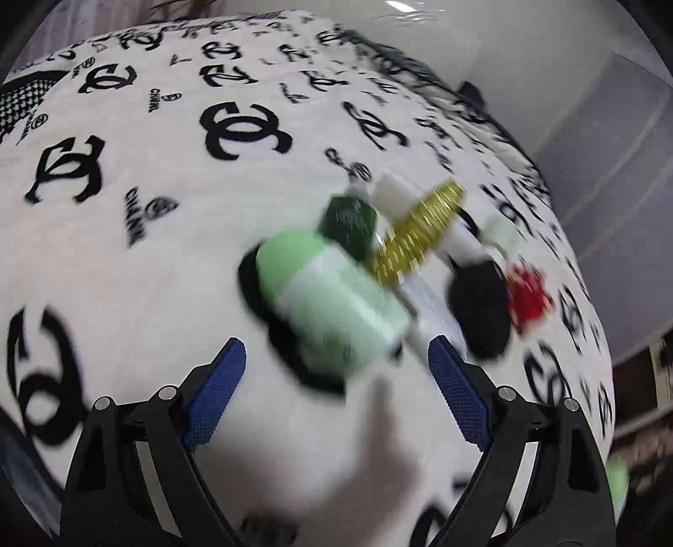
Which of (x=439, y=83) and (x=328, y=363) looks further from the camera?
(x=439, y=83)

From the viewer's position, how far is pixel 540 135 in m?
1.571

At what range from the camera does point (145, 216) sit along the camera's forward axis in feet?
0.440

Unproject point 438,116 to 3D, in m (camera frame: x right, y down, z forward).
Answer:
(0.231, -0.362, 0.487)

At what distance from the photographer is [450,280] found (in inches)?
8.21

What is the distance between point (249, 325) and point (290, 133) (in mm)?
204

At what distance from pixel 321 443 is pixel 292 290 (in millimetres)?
76

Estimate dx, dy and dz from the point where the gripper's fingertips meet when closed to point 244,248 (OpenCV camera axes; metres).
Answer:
(-0.058, -0.050, 0.020)

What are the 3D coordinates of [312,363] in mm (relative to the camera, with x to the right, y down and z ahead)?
(-14, 47, 128)

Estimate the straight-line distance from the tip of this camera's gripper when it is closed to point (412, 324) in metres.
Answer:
0.061

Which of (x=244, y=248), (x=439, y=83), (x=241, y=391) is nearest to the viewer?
(x=241, y=391)

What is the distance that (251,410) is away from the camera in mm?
102

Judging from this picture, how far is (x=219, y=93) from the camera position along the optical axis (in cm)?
24.2

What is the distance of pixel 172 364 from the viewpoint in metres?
0.098

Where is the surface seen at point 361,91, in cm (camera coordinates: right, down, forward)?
(4.3, -34.2, 39.7)

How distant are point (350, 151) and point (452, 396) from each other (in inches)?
9.61

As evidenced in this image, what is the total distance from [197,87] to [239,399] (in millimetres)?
360

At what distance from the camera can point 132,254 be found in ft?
0.382

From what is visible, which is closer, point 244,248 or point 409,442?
point 409,442

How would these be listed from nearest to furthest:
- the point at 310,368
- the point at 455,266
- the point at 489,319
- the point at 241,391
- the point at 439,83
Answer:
the point at 241,391 → the point at 310,368 → the point at 489,319 → the point at 455,266 → the point at 439,83

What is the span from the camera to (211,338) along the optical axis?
114 millimetres

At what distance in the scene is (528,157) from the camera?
0.557 m

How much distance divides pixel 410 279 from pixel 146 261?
17.7 cm

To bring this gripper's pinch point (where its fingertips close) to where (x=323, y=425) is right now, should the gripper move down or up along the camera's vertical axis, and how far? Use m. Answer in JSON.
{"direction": "down", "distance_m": 0.040}

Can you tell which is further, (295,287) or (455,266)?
(455,266)

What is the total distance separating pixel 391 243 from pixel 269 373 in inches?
4.49

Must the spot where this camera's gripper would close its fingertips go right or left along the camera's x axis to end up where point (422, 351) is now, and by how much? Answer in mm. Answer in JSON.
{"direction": "right", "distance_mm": 56}
